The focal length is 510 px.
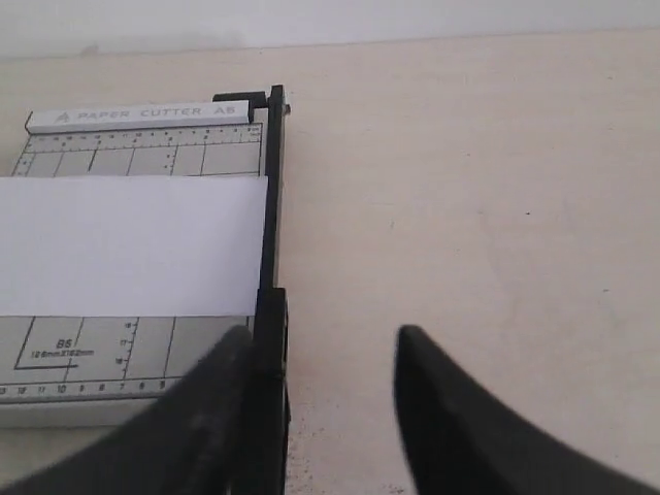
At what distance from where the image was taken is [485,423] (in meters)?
0.078

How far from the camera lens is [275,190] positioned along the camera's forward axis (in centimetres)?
32.5

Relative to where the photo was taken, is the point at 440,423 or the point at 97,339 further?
the point at 97,339

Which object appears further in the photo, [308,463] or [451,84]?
[451,84]

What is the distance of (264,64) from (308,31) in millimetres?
53

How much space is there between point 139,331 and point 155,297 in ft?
0.070

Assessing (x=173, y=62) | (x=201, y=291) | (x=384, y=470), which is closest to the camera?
(x=384, y=470)

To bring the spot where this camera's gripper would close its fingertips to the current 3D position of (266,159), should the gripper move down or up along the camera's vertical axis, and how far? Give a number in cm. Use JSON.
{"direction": "up", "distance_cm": 7.8}

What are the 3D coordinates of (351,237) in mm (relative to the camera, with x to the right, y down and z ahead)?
(16, 8, 353)

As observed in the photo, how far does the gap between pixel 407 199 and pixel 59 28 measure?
37.2 centimetres

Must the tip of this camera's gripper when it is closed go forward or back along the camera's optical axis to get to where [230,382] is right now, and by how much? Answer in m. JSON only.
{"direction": "back", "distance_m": 0.029}

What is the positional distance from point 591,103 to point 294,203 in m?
0.264

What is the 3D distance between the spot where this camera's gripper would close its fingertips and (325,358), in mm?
184

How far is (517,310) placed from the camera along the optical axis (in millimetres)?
312

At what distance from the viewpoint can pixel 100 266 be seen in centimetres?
30.2

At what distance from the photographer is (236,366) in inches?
3.77

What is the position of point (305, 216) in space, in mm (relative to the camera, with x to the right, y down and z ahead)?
(-16, -7, 367)

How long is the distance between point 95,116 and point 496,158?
0.303 meters

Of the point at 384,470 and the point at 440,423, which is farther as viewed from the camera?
the point at 384,470

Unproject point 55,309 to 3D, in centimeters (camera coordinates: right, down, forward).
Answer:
(-15.1, 4.6, 28.4)

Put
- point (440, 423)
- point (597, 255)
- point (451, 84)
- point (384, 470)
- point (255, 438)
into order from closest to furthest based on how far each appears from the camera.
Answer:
point (440, 423), point (255, 438), point (384, 470), point (597, 255), point (451, 84)

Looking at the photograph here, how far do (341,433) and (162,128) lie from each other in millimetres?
248

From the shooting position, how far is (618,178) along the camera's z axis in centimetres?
37.4

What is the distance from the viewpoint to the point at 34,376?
0.851 ft

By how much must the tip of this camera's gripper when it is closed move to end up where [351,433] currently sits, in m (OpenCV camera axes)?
(0.013, 0.079, 0.152)

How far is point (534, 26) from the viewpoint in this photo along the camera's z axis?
0.485 meters

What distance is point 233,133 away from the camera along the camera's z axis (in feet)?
1.218
